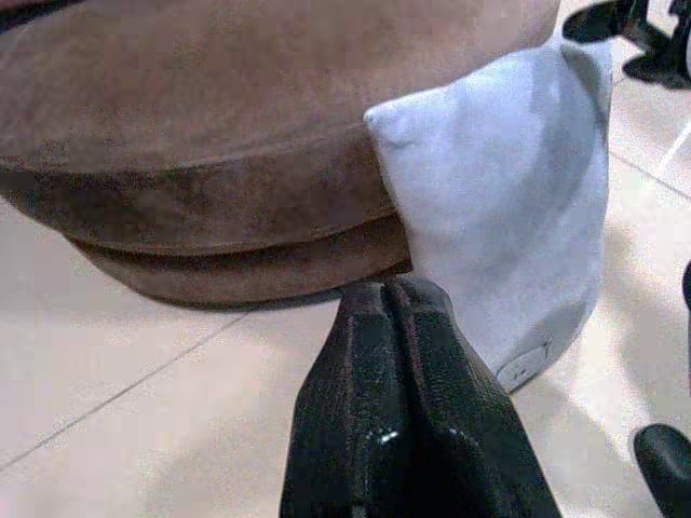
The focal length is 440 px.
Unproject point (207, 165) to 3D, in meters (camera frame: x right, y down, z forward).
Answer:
(-0.128, -0.084, 0.406)

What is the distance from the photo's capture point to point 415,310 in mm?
75

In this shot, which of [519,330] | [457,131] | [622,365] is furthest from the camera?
[622,365]

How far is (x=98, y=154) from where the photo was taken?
40.7 centimetres

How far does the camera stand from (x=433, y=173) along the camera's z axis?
1.190 ft

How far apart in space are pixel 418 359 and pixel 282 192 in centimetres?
38.8

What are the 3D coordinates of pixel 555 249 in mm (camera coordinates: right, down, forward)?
(200, -6, 421)

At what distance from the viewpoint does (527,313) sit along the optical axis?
17.79 inches

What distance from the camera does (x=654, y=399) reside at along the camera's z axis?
526mm

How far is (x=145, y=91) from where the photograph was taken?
390mm

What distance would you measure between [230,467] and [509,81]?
1.693 ft

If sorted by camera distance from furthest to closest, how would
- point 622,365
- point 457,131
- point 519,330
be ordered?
point 622,365
point 519,330
point 457,131

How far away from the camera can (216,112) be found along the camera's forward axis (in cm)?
37.9

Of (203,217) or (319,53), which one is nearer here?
(319,53)

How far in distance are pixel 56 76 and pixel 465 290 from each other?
435 mm

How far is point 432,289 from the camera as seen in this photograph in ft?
0.28

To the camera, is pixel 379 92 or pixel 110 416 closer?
pixel 379 92

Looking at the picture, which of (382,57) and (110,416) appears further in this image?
(110,416)

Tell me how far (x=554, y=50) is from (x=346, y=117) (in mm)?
178

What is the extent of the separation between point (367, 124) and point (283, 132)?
0.245 feet

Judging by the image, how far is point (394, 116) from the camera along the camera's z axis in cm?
34.2

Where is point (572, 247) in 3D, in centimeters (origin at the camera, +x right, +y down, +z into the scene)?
(22.3, -0.9, 43.3)

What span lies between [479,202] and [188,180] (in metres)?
0.27
